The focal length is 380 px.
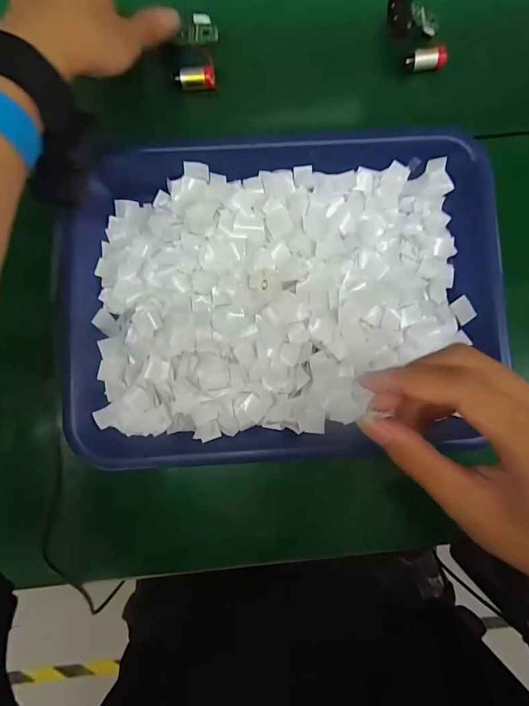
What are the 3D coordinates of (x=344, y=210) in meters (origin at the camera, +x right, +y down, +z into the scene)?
(0.067, -0.120, 0.313)

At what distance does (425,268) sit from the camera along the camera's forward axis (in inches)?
12.09

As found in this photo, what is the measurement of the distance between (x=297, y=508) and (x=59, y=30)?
55.7 centimetres

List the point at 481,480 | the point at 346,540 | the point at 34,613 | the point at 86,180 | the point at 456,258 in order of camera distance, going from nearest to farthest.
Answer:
the point at 481,480 < the point at 86,180 < the point at 456,258 < the point at 34,613 < the point at 346,540

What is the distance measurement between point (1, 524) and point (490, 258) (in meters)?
0.522

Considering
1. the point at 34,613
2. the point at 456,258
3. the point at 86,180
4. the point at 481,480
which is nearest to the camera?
the point at 481,480

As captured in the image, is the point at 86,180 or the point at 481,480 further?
the point at 86,180

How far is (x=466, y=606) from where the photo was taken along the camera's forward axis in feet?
1.158

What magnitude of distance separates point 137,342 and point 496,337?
0.913 ft

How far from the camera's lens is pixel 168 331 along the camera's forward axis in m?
0.300

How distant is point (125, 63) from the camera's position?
26.2 centimetres

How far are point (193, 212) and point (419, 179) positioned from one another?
194 millimetres

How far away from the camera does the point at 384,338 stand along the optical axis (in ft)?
0.963

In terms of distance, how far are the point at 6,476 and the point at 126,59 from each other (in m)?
0.410

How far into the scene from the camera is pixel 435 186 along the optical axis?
1.023 feet

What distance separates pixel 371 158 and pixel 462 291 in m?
0.133

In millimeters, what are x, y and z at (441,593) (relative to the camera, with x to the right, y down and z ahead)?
(175, 238, 368)

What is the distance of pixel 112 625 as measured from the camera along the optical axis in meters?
0.422

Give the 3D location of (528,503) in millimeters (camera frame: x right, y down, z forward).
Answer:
(113, 64, 157)

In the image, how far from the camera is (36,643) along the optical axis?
0.359 meters

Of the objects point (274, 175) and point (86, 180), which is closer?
point (86, 180)

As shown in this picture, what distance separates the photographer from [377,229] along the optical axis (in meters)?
0.305

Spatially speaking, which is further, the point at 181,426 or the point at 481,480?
the point at 181,426
